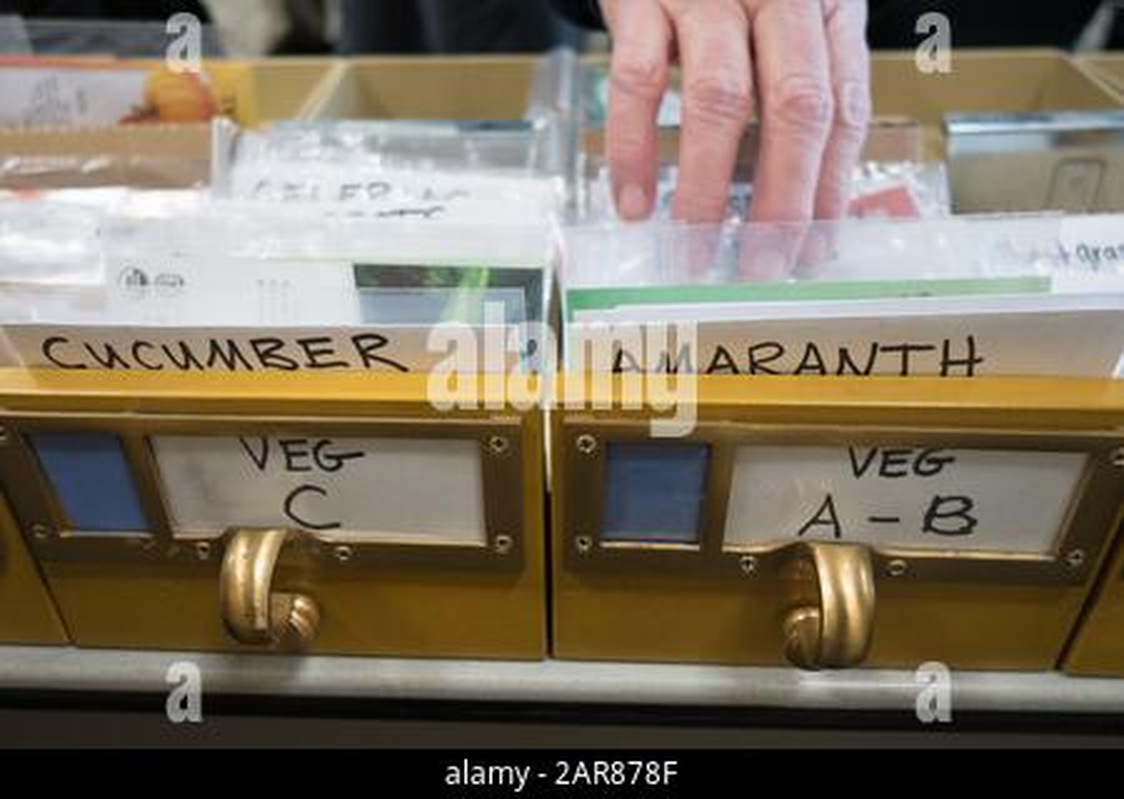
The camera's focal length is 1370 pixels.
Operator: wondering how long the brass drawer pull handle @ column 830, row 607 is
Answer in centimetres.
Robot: Best guess, 2.8 centimetres.
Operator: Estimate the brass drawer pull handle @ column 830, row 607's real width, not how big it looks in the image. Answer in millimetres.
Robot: roughly 18 millimetres
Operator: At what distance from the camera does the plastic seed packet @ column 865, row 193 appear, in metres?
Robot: That's 0.442 metres.
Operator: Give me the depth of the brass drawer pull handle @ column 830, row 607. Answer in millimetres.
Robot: Its depth is about 308 millimetres.
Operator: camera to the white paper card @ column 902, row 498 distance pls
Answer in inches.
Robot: Maybe 12.7 inches.
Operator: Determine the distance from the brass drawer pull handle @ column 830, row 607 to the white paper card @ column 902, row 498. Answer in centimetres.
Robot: That's roughly 3.3 centimetres.
